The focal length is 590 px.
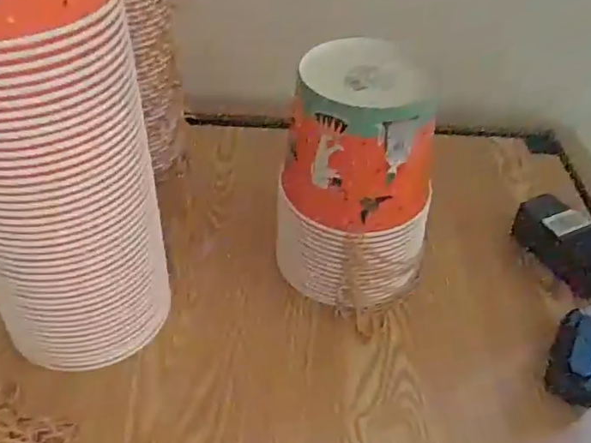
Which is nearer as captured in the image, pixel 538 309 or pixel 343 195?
pixel 343 195

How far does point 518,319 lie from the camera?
0.679 m

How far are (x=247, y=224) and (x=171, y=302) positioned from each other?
148 mm

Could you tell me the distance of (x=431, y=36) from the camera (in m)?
1.018

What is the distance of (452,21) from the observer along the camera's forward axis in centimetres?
100.5

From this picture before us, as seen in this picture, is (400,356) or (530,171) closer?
(400,356)

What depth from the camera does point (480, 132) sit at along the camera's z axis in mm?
958

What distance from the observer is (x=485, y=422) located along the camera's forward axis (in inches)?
22.16

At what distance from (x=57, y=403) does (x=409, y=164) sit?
39.4cm

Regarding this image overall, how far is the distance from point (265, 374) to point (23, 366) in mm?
236

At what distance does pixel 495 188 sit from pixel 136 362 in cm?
56.3

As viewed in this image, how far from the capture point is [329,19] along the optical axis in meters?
0.879

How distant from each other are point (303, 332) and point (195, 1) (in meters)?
0.557

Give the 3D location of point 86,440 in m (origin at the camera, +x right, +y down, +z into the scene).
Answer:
(-0.184, 0.192, 0.524)

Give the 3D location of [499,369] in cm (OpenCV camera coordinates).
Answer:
(21.7, 15.7, 62.9)

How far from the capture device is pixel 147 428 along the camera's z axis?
1.782 feet

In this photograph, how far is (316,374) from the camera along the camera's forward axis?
587 millimetres

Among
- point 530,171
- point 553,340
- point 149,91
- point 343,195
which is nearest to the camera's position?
point 343,195

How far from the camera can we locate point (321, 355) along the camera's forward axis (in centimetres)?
60.2

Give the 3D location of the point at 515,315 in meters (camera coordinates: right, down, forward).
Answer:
(0.254, 0.109, 0.687)

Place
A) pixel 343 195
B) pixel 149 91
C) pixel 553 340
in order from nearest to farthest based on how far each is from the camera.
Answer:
pixel 343 195
pixel 553 340
pixel 149 91

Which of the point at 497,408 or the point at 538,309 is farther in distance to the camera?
the point at 538,309

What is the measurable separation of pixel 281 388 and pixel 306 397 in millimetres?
26
